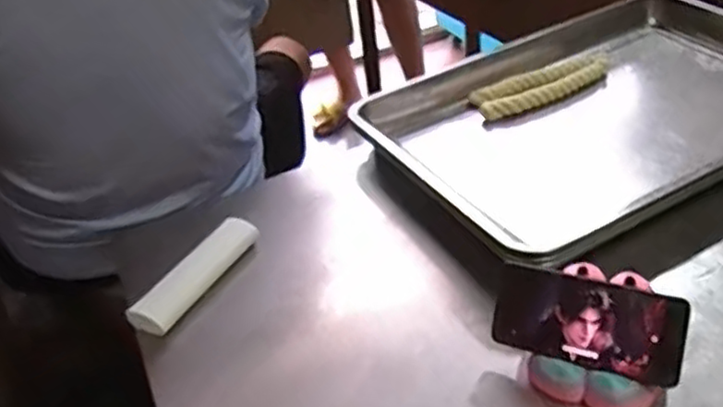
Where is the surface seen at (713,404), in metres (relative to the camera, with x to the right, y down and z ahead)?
(0.291, 0.166, 0.575)

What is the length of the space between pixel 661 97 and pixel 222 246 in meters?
0.611

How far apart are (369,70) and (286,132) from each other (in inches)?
19.37

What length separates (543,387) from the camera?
1.967 ft

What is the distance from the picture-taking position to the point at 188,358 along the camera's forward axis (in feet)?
2.358

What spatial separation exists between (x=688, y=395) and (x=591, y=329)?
0.097m

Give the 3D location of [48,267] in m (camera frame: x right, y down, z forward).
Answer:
(-0.449, 0.090, 1.046)

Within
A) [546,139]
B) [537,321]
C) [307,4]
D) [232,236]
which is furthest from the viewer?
[307,4]

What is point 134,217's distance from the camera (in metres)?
0.960

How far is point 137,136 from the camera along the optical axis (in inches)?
34.84

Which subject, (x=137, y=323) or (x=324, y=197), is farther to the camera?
(x=324, y=197)

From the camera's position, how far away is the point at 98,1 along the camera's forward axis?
0.793 meters

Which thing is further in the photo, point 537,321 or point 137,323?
point 137,323

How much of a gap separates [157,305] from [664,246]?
20.68 inches

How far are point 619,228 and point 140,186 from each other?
594 millimetres

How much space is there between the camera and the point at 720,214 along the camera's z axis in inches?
29.06

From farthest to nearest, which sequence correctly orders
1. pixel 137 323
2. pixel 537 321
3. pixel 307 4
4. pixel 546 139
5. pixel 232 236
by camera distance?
pixel 307 4
pixel 546 139
pixel 232 236
pixel 137 323
pixel 537 321

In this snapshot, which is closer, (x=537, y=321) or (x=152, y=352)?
(x=537, y=321)

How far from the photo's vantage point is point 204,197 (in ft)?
3.269

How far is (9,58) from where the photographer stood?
2.577 ft

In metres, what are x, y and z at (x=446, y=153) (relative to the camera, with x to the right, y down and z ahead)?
(0.115, -0.068, 0.938)

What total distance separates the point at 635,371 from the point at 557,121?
444 millimetres

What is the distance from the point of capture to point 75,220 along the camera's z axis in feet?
3.143
